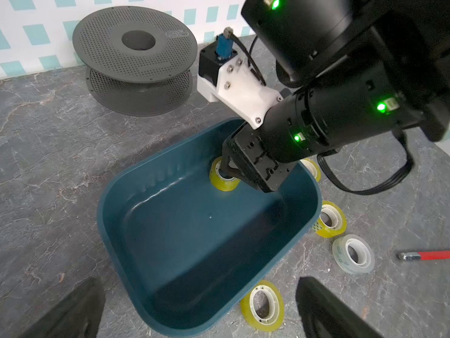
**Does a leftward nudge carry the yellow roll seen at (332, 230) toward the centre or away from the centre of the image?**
toward the centre

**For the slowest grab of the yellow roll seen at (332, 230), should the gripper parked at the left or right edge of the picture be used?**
left

